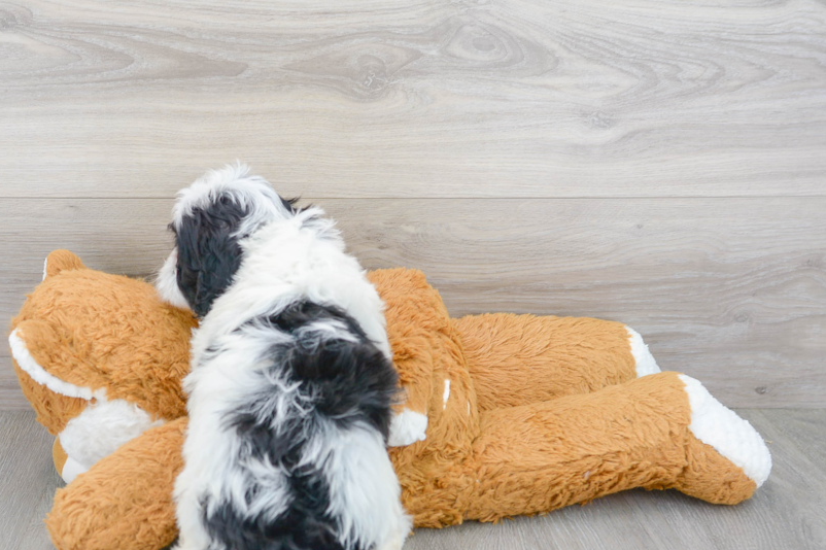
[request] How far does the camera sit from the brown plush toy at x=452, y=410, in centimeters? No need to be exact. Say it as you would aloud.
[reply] sixty-three centimetres
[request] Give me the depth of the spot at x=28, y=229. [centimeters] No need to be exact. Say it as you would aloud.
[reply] seventy-two centimetres
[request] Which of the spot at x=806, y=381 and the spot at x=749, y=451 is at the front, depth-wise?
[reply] the spot at x=749, y=451
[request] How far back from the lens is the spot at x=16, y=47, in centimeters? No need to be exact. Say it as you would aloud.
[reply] sixty-eight centimetres
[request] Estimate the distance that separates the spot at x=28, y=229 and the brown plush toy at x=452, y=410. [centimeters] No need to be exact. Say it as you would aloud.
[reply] thirty-eight centimetres
